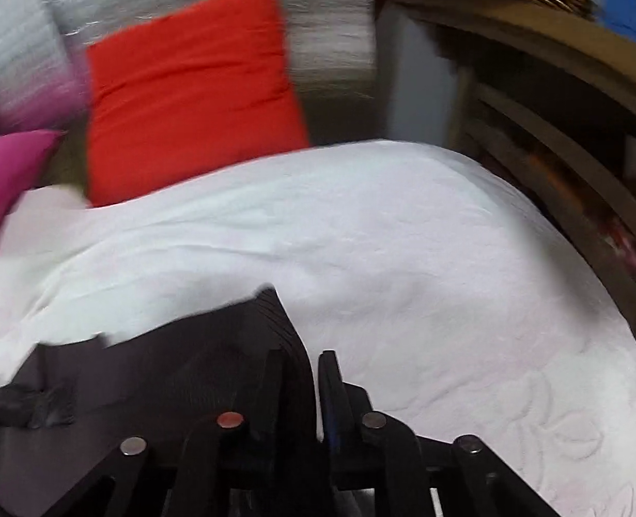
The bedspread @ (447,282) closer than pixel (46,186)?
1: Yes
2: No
1: Yes
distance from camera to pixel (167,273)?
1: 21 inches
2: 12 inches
2: 12 inches
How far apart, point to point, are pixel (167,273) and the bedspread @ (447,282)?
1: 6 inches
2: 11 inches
2: 11 inches
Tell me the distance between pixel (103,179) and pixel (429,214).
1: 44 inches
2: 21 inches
2: 21 inches
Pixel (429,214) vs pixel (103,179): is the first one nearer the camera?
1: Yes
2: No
1: Yes
